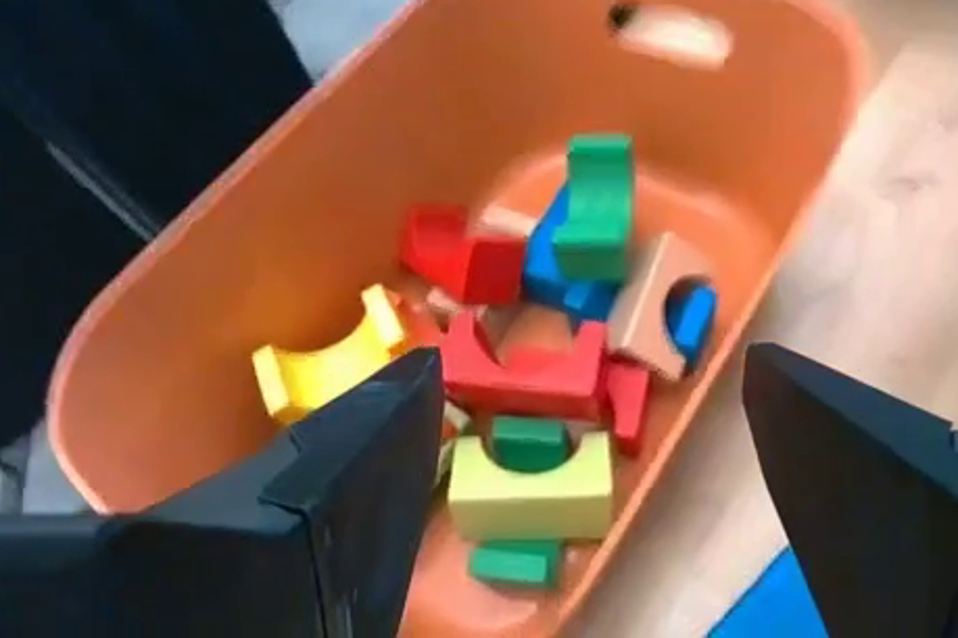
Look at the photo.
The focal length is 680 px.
**Should the blue block at [693, 307] be moved right in order to line up with the stationary gripper? Yes or no?**
no

**Is the red block at [470, 263] farther than 10 inches from the gripper's fingertips by straight-line distance? Yes or no?**
no

**In this wrist-camera shot, is the blue block at [693, 307] to the right or the left of the small green block at [512, 563]?**
right

